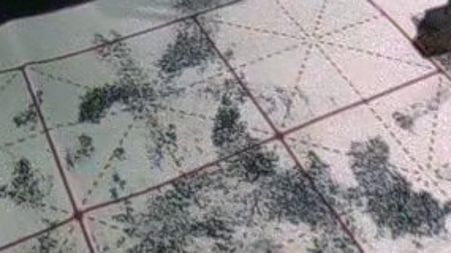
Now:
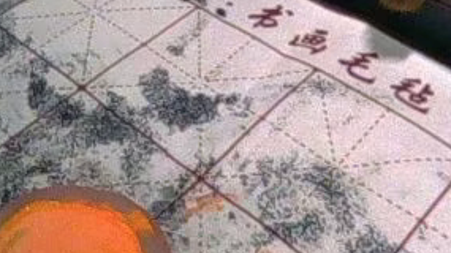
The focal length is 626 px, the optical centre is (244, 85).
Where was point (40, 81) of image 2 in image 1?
[232, 111]
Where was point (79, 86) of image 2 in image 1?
[277, 132]
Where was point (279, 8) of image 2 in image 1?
out of view
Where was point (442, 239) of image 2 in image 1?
out of view
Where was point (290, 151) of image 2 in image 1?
out of view
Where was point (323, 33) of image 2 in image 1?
out of view
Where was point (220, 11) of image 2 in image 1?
out of view
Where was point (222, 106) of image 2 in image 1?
out of view
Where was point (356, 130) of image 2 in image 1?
out of view
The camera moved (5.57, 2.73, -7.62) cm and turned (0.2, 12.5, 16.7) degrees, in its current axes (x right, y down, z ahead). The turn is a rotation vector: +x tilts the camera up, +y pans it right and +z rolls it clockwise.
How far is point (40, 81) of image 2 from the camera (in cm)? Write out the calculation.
In image 1: (232, 111)
Lens distortion: small
With the camera's turn undone = (232, 111) rotated by (-0.2, -12.5, -16.7) degrees = (103, 137)
Disparity in x = 103 - 40 = 63 px
Pixels from centre = 103 - 244 = -141 px
Depth = (focal length × move right - pixels from centre × move ahead) / disparity = (626 × 5.57 - (-141) × (-7.62)) / 63 = (3486.82 - 1074.42) / 63 = 2412.4 / 63 = 38.3 cm
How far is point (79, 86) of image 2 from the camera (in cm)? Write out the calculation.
In image 1: (277, 132)
Lens distortion: small
With the camera's turn undone = (277, 132) rotated by (-0.2, -12.5, -16.7) degrees = (154, 143)
Disparity in x = 154 - 79 = 75 px
Pixels from centre = 154 - 244 = -90 px
Depth = (focal length × move right - pixels from centre × move ahead) / disparity = (626 × 5.57 - (-90) × (-7.62)) / 75 = (3486.82 - 685.8) / 75 = 2801.02 / 75 = 37.3 cm
